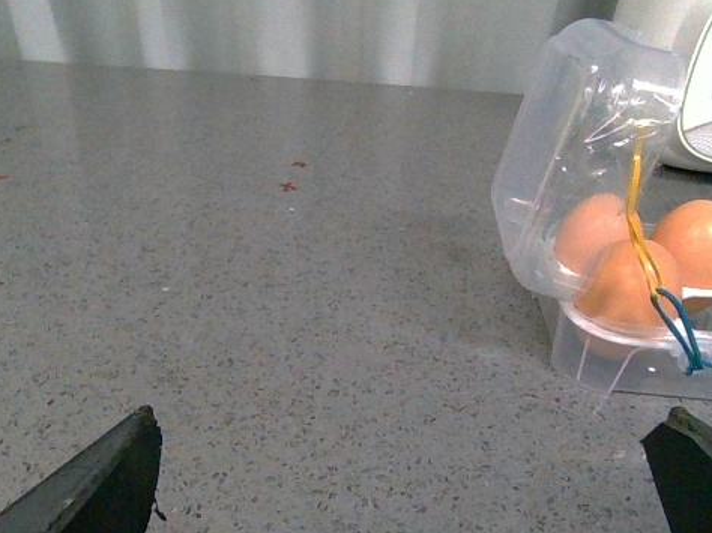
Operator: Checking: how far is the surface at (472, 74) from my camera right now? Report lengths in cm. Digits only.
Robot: 73.9
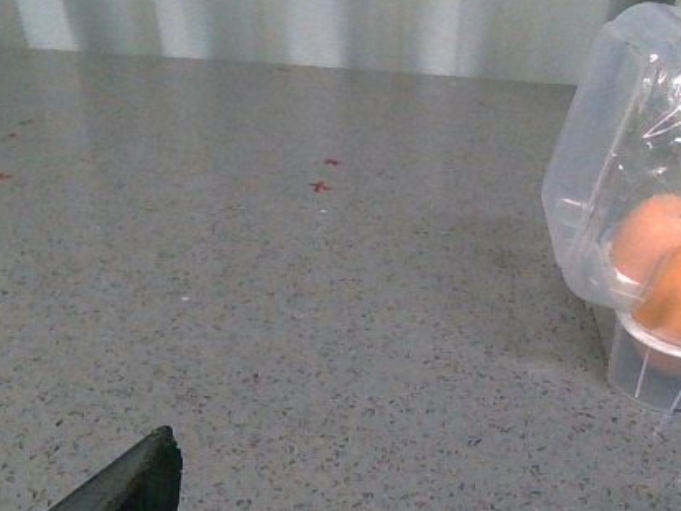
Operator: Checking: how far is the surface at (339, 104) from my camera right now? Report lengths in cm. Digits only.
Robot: 62.7
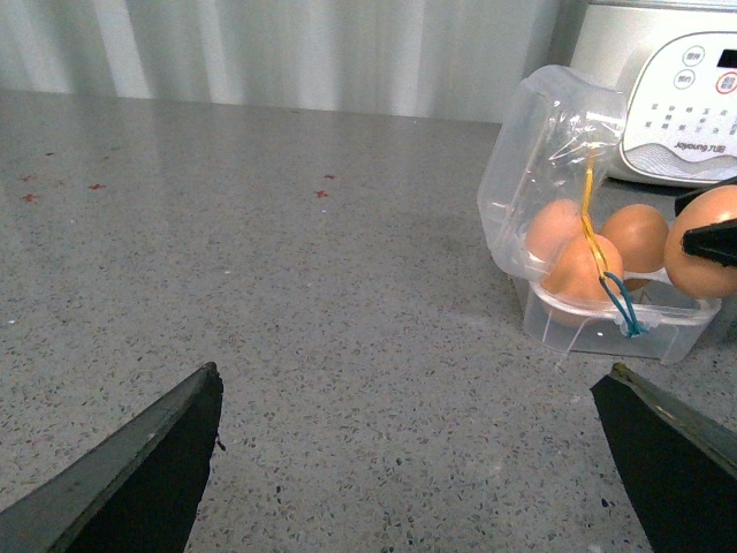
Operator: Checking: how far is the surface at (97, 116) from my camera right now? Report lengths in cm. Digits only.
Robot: 63.3
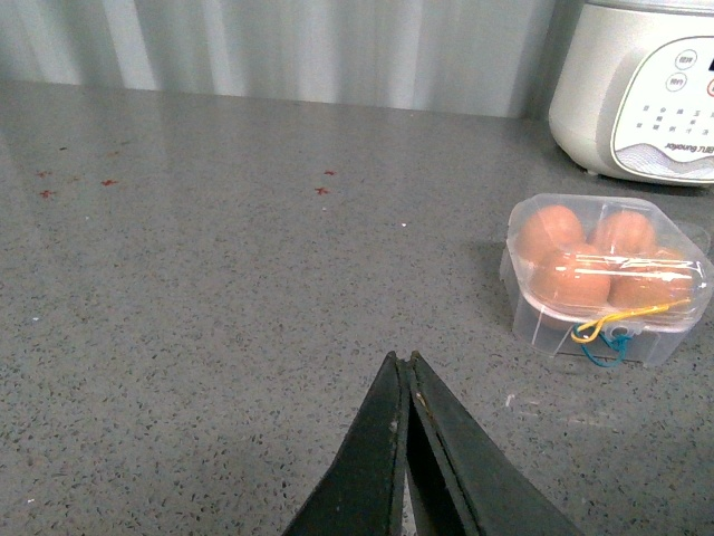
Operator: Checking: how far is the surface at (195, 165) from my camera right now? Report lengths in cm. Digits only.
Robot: 48.1
